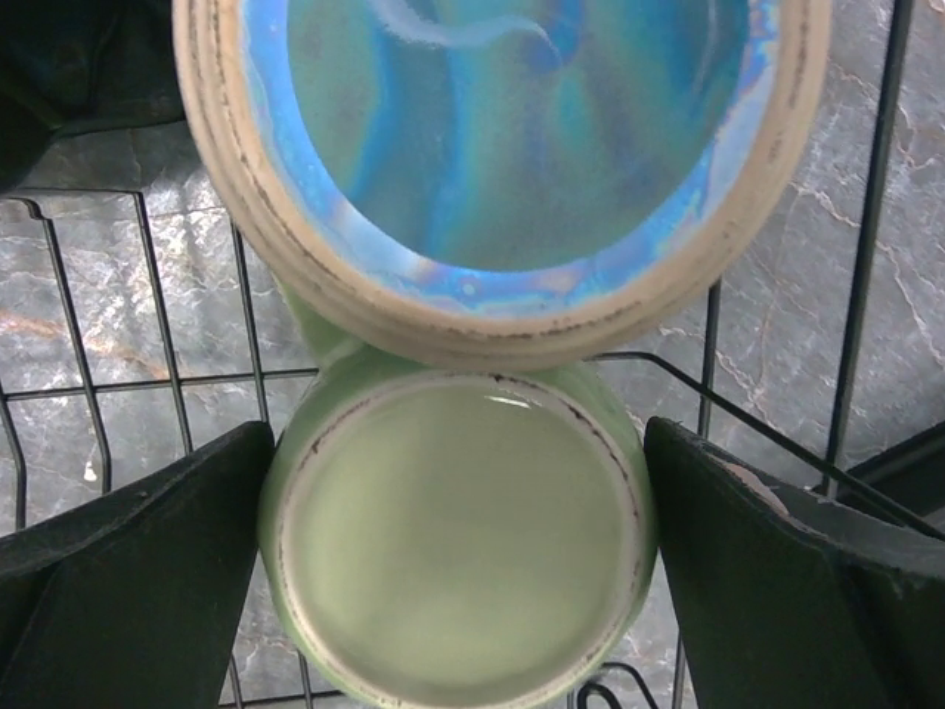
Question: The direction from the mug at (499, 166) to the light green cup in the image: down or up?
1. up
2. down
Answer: 2. down

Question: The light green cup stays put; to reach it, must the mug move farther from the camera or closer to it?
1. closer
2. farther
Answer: 2. farther

